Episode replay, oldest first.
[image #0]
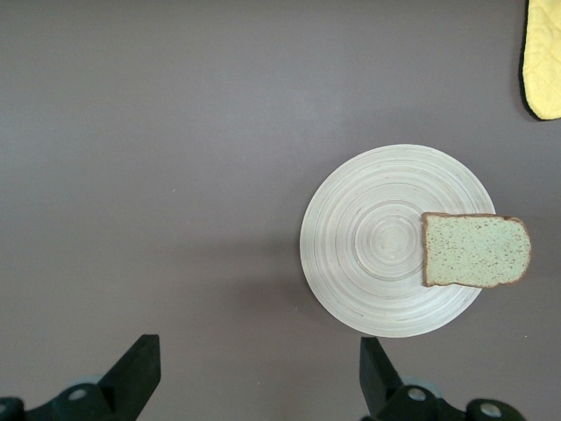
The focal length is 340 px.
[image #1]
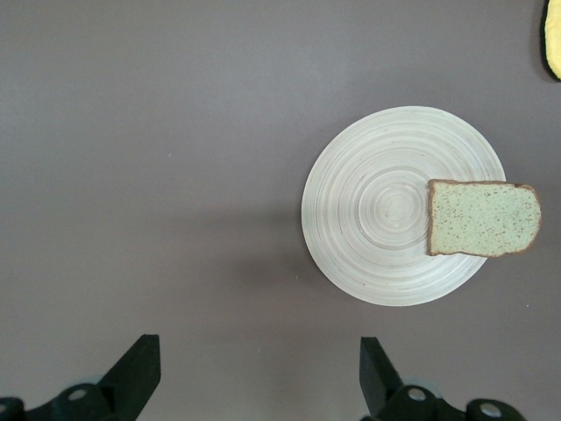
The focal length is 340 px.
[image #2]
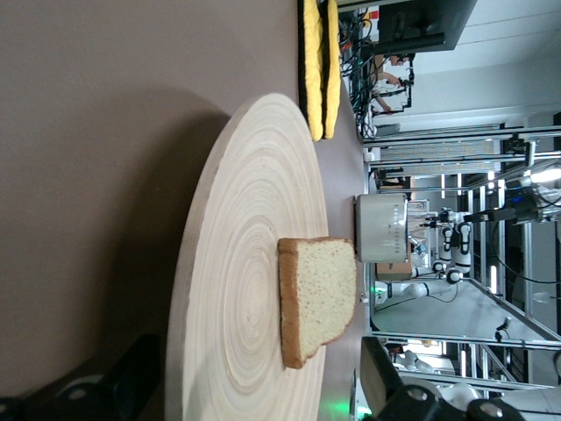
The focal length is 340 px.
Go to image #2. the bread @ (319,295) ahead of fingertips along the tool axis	6.6 inches
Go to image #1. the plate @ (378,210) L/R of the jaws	right
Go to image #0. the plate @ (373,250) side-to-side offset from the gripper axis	right by 6.0 inches
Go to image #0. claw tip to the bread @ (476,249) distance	17.5 inches
